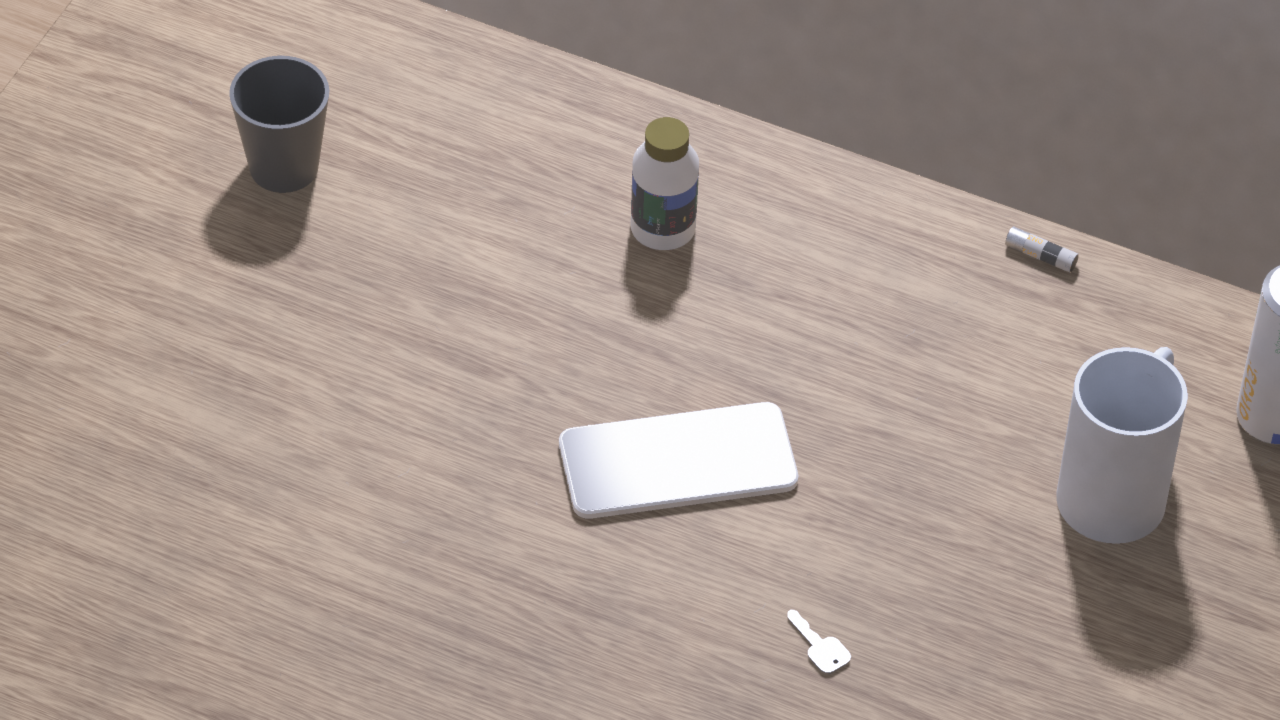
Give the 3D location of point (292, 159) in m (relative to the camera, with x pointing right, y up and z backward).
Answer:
(-0.240, 0.138, -2.886)

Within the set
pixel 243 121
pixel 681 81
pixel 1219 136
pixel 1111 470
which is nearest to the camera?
pixel 1111 470

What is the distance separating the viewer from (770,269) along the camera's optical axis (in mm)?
2885

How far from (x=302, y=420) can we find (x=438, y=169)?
24.2 centimetres

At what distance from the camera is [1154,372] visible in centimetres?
270.4

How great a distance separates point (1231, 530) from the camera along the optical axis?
275.0 centimetres

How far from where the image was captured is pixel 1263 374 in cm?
274.7

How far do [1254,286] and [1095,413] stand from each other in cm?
71.0

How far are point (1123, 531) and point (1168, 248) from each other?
73.4 centimetres

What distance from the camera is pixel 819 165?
9.669 ft

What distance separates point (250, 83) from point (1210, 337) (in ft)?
2.24

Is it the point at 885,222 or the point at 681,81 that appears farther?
the point at 681,81

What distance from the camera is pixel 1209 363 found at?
2840mm

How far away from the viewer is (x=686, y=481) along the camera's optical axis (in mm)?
2755

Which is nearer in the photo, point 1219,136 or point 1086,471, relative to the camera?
point 1086,471

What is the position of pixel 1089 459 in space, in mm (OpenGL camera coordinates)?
(289, -64, -2687)

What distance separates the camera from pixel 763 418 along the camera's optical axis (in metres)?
2.79
